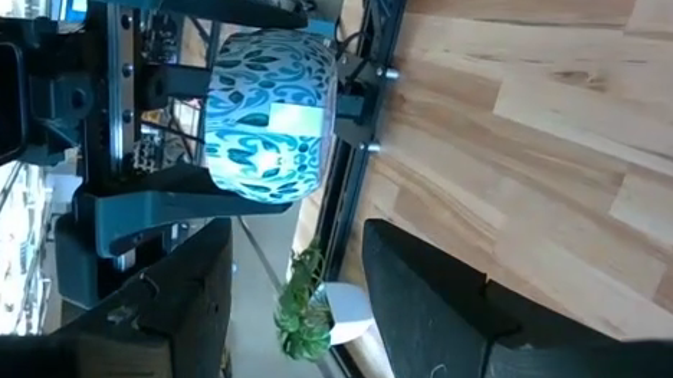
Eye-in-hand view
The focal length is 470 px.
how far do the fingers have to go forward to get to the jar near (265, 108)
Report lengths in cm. Around 4.4cm forward.
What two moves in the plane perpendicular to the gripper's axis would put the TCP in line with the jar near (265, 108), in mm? It's 11mm left and 22mm up.
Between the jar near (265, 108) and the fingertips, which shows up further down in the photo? In the photo, the fingertips appear further down.
